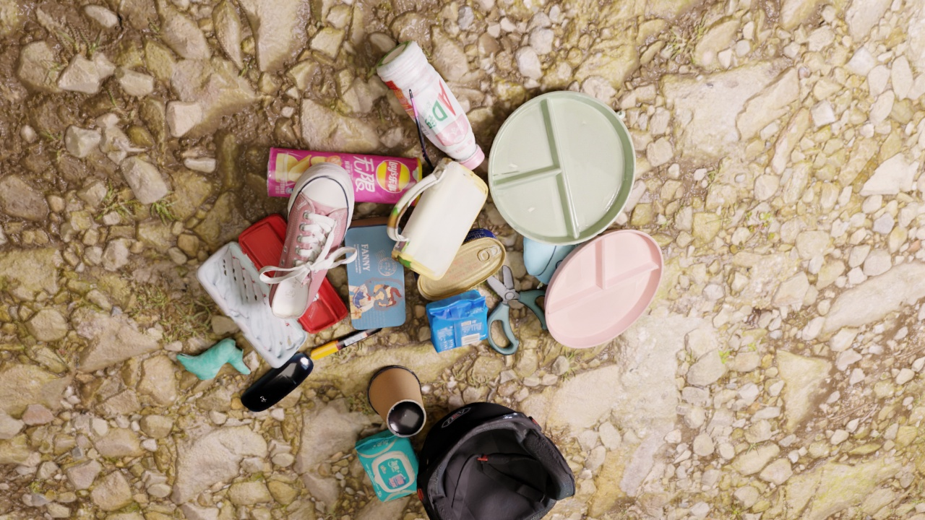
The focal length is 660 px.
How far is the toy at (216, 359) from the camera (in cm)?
103.7
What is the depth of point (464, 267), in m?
1.018
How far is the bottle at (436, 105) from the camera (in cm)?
93.5
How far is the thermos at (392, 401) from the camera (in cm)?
107.4
